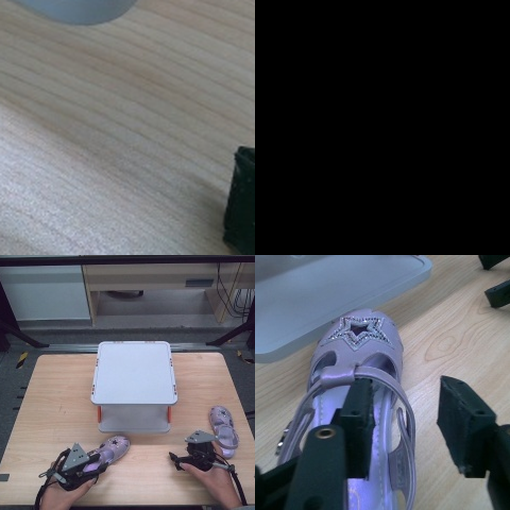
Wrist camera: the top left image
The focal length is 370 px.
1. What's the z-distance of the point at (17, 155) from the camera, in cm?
10.5 cm
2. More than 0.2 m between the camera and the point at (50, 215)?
no
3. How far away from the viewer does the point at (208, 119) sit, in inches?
4.9 in
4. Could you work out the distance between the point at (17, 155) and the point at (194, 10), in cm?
8.8 cm
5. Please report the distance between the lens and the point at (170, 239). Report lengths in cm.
10.2 cm
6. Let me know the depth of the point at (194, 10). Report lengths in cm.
14.9 cm
